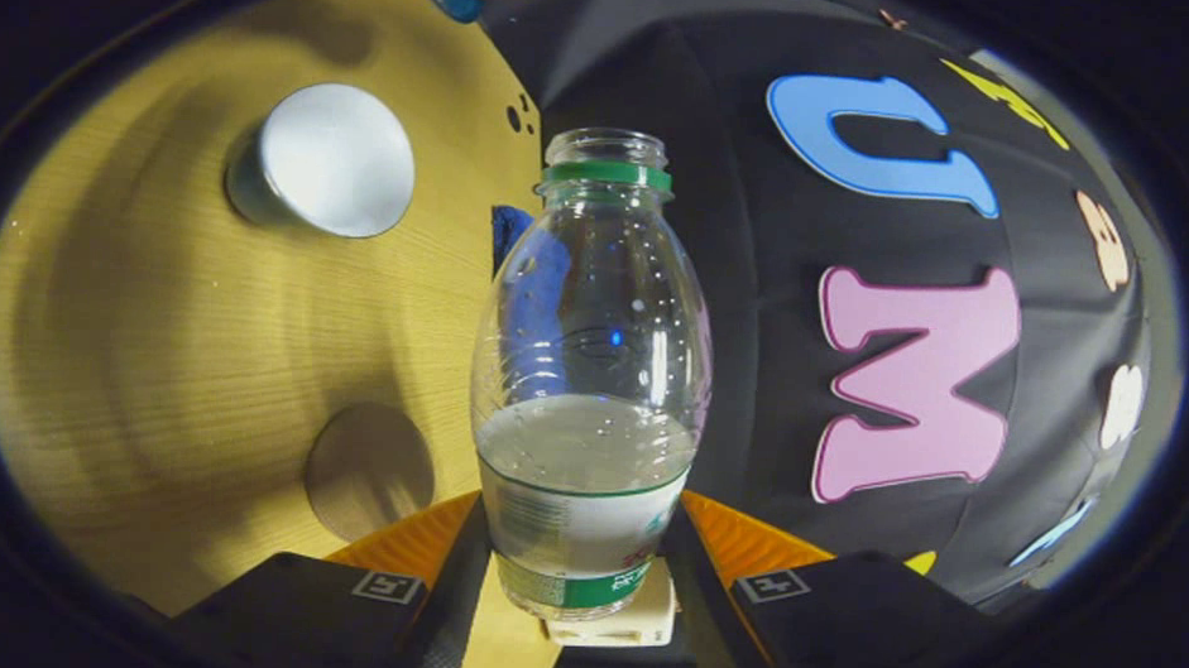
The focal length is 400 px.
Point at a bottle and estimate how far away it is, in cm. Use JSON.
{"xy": [594, 325], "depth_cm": 9.1}
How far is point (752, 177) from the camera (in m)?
0.46
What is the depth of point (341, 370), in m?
0.16
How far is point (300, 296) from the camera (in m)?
0.14
